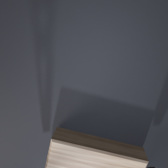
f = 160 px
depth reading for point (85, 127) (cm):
11
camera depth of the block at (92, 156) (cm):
10
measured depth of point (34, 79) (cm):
11
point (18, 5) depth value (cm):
10
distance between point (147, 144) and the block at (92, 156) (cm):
4
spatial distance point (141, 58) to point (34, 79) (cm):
7
